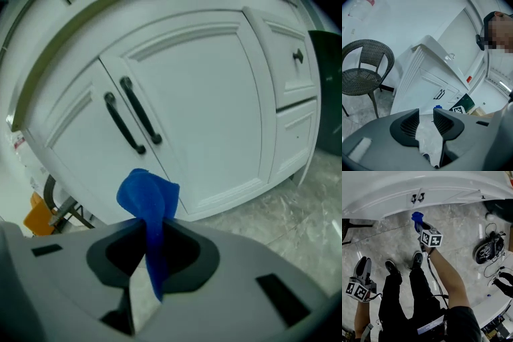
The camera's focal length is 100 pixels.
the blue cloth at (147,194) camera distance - 100 millimetres
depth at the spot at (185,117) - 163 millimetres
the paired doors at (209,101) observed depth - 150 millimetres
